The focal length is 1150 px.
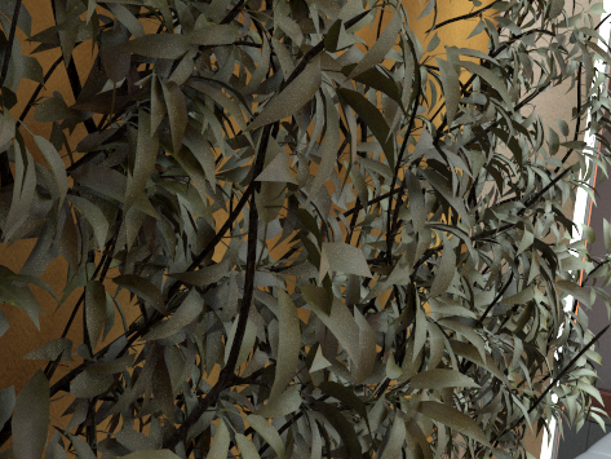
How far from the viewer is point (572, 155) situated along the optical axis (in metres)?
2.82

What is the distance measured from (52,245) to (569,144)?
1711 mm

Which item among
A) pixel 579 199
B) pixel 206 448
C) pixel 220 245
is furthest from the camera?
pixel 579 199

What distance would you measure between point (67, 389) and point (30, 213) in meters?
0.35

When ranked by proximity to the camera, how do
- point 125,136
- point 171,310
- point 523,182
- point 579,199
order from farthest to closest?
point 579,199
point 523,182
point 171,310
point 125,136

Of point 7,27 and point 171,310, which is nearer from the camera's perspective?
point 7,27

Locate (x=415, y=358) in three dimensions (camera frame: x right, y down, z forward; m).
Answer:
(0.11, 0.13, 1.19)

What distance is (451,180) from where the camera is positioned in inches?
47.1

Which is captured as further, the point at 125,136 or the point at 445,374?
the point at 445,374

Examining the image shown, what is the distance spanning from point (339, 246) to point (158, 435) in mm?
429

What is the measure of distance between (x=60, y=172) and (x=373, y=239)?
1.15 metres

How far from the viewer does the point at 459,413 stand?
43.1 inches

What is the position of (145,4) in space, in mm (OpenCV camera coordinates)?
(-142, -200, 1001)

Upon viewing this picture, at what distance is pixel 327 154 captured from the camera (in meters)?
0.84

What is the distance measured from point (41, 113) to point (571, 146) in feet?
5.66

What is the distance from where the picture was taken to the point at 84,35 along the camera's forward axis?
101 cm

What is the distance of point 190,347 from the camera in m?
1.12

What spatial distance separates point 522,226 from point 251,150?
400 mm

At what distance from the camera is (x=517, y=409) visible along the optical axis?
7.72ft

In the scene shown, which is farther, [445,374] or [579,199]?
[579,199]

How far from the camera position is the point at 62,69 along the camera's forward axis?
4.55 ft

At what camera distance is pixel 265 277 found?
1.20 meters

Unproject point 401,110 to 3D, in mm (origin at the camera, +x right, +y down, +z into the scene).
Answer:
(71, -89, 853)
